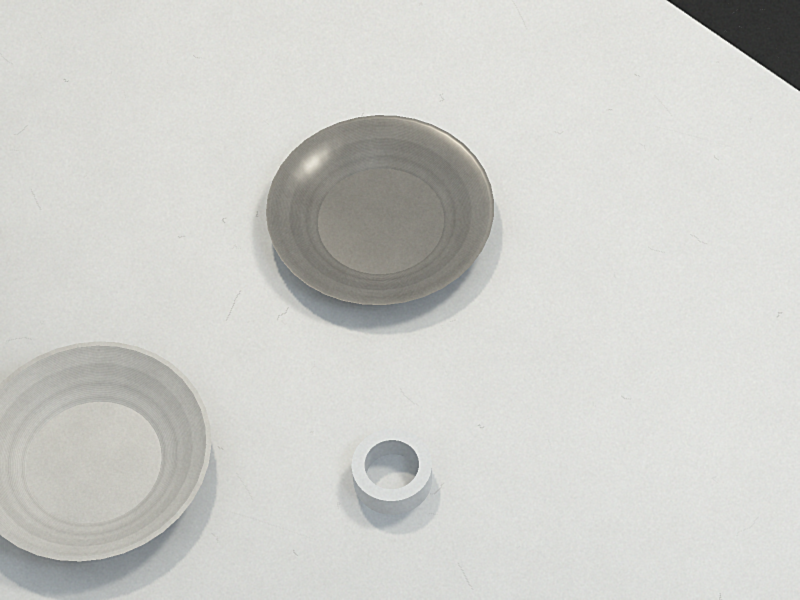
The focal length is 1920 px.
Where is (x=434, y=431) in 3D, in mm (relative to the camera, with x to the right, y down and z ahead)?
(21, 79, 1151)

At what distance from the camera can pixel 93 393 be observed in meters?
1.164

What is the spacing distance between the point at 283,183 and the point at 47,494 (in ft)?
0.821

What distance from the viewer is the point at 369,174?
1.245 m

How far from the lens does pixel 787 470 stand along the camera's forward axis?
3.711 ft

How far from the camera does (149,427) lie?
1.154 metres

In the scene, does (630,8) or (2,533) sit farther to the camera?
(630,8)

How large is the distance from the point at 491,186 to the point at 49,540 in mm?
364

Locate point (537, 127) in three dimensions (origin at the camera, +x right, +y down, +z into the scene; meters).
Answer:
(0.091, -0.114, 1.265)

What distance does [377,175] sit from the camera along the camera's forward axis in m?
1.244

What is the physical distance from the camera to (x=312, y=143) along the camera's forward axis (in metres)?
1.241

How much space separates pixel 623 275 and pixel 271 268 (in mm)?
222

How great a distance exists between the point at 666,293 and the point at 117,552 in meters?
0.374

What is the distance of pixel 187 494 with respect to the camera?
1111 mm

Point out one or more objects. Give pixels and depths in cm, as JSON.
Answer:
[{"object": "plate", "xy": [98, 450], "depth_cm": 114.7}]

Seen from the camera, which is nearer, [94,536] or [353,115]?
[94,536]

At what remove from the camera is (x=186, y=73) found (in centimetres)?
129.7

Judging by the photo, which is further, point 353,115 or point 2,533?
point 353,115
